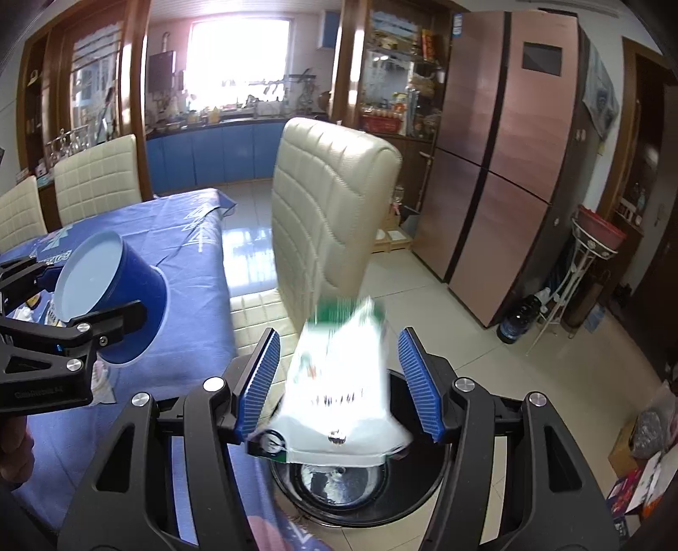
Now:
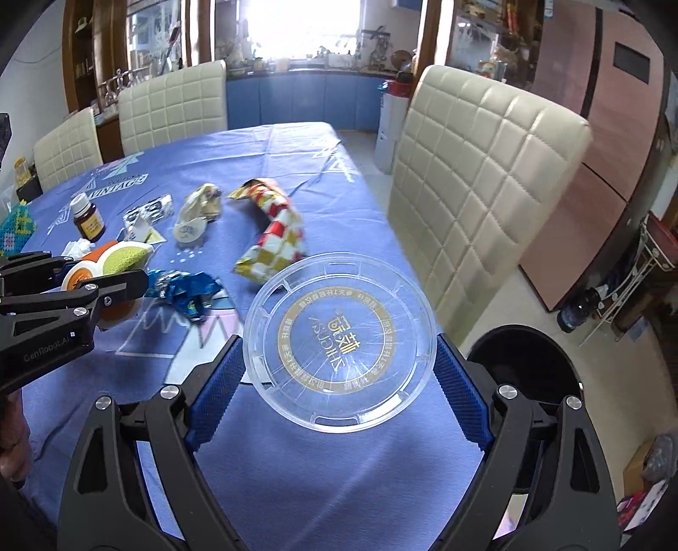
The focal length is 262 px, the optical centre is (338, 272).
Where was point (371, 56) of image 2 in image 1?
[298, 100]
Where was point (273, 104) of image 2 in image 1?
[205, 157]
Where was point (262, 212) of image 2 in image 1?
hidden
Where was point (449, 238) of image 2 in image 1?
[304, 286]
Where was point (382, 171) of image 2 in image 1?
hidden
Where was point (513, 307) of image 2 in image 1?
[444, 330]
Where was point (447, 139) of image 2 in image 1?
[296, 192]
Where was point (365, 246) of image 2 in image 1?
[186, 309]
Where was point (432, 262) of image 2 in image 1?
[301, 308]
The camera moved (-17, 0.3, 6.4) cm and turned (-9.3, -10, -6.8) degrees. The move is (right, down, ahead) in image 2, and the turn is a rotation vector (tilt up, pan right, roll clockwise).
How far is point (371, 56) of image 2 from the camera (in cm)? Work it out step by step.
In image 1: (298, 100)
Lens distortion: too large to triangulate
Depth by eye ≈ 248.7 cm
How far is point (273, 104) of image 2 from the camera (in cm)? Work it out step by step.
In image 1: (205, 157)
Lens distortion: too large to triangulate
Depth by eye ≈ 245.0 cm
